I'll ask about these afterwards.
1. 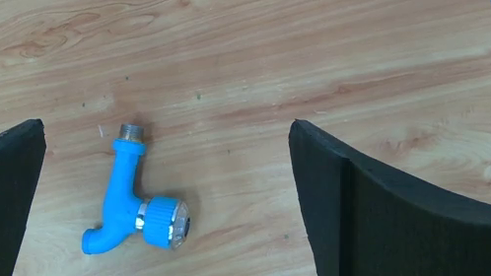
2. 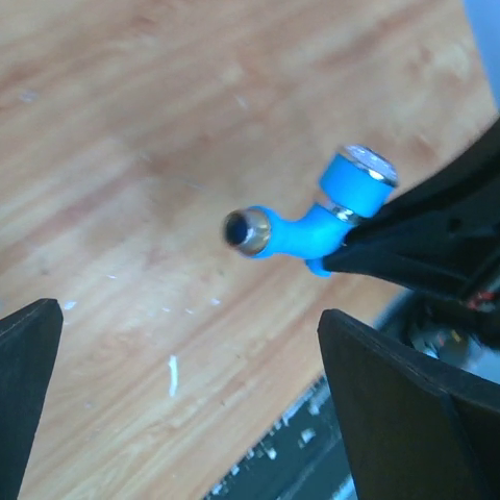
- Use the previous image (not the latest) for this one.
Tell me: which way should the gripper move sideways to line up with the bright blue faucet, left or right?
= left
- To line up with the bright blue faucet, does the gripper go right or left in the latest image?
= right
